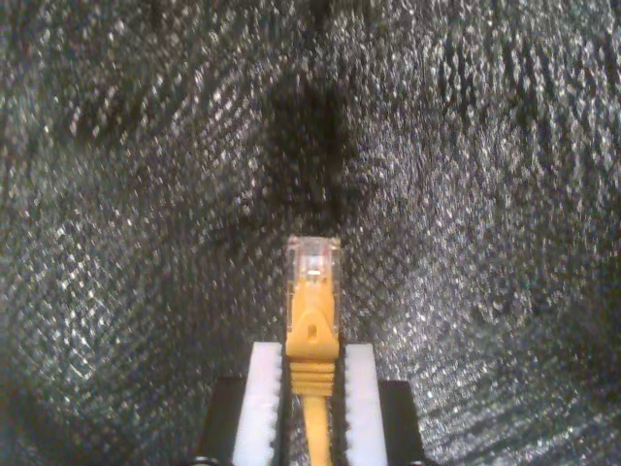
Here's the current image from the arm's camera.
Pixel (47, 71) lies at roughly 39 cm from the camera.
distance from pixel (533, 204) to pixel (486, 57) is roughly 10 cm
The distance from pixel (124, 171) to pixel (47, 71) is 8 cm.
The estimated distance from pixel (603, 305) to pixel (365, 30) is 23 cm.
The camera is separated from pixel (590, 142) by 37 cm.
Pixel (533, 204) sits 38 cm from the camera.
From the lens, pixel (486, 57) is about 37 cm away.
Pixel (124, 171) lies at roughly 39 cm from the camera.
